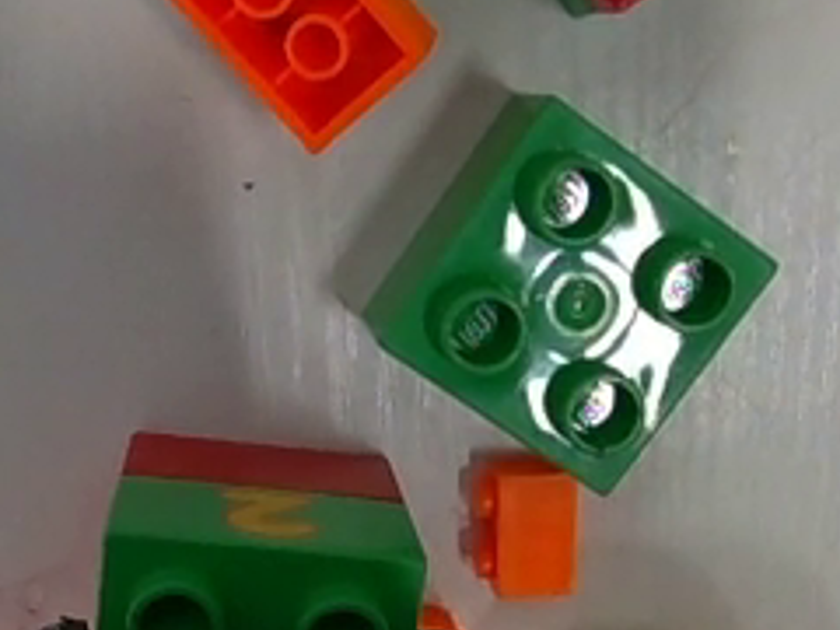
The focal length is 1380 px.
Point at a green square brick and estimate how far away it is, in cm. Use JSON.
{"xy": [565, 288], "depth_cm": 14.4}
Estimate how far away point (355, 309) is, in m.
0.16
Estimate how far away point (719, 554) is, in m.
0.17
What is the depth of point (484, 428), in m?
0.17
